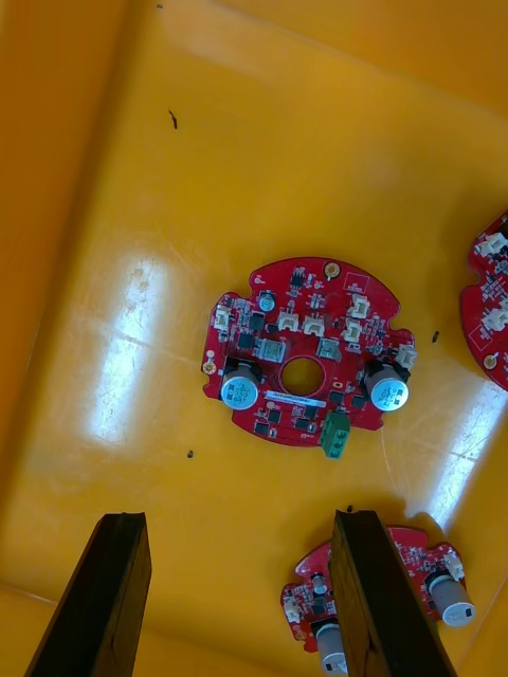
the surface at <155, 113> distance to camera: 177 mm.
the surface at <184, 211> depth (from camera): 184 mm.
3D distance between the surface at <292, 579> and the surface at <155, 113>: 236 mm.
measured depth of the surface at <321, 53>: 172 mm.
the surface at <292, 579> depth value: 216 mm.
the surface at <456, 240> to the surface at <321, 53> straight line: 99 mm.
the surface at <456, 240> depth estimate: 185 mm.
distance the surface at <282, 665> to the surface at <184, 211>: 246 mm.
